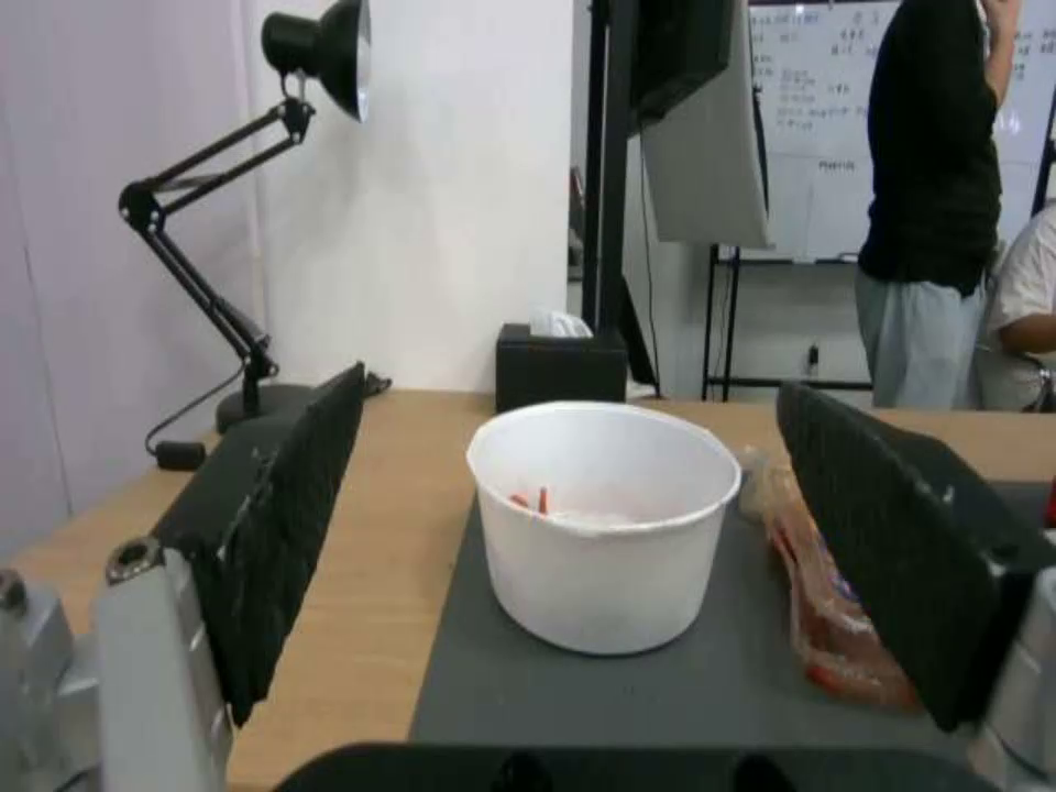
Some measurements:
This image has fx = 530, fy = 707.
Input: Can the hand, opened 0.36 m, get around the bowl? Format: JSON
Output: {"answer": true}
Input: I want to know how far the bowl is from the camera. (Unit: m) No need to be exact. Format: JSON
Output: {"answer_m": 0.36}
